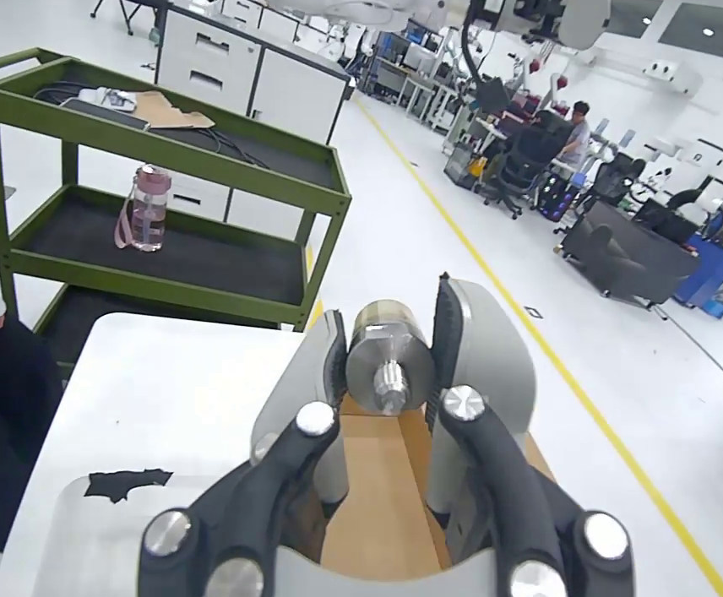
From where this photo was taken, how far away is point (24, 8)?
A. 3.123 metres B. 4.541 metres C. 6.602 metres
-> A
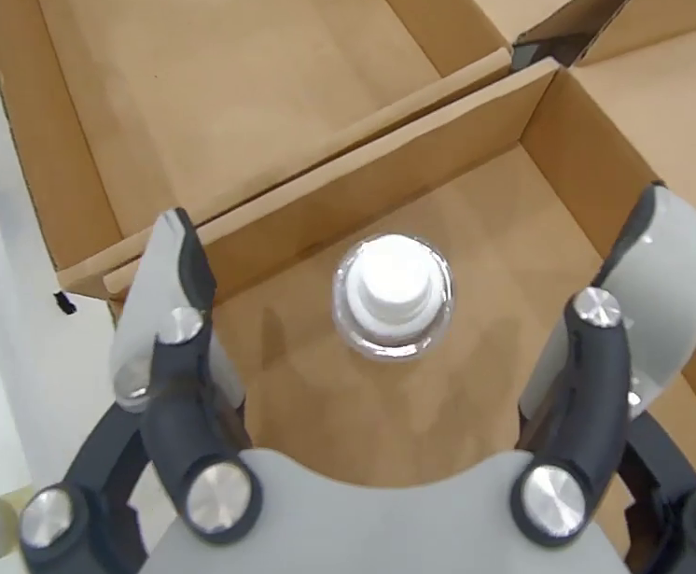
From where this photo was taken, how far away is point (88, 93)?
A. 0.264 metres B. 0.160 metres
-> A
